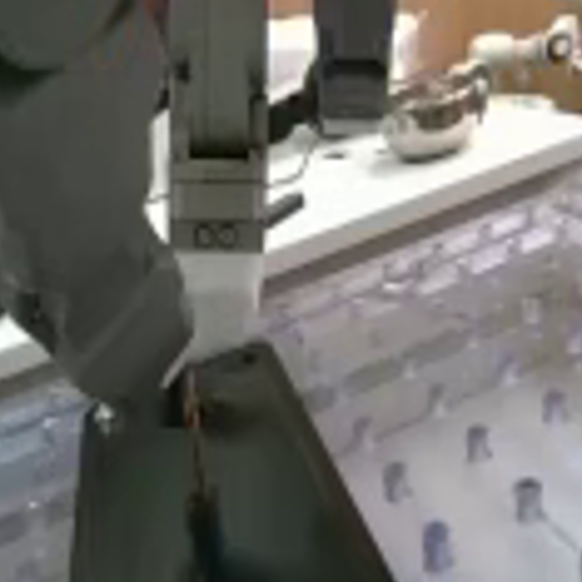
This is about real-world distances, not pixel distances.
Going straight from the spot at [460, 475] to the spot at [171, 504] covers 7.6 cm.
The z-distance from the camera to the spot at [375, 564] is 14.7 cm.
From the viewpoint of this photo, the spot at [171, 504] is 18.4 cm away.
